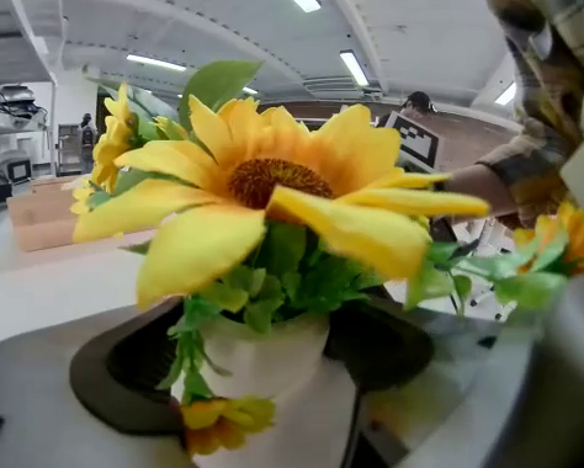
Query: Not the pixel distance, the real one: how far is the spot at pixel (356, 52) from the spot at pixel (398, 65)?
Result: Between the spot at pixel (356, 52) and the spot at pixel (398, 65), the distance is 0.828 metres.
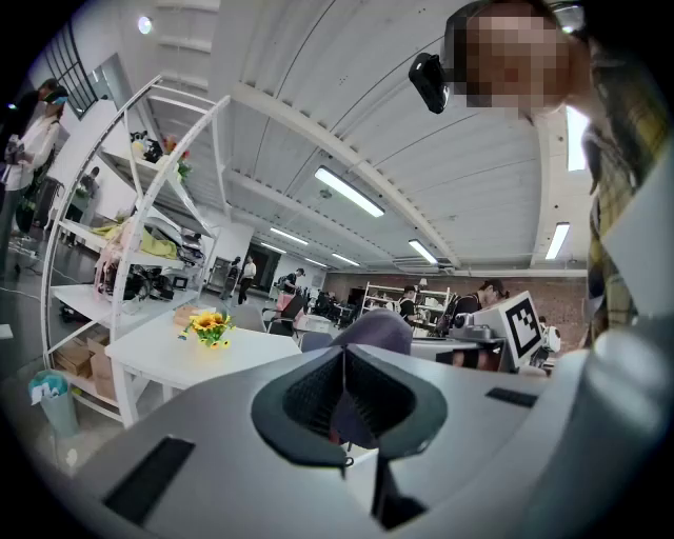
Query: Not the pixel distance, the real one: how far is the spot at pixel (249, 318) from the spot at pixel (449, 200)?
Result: Between the spot at pixel (249, 318) and the spot at pixel (449, 200), the distance is 3.061 metres.
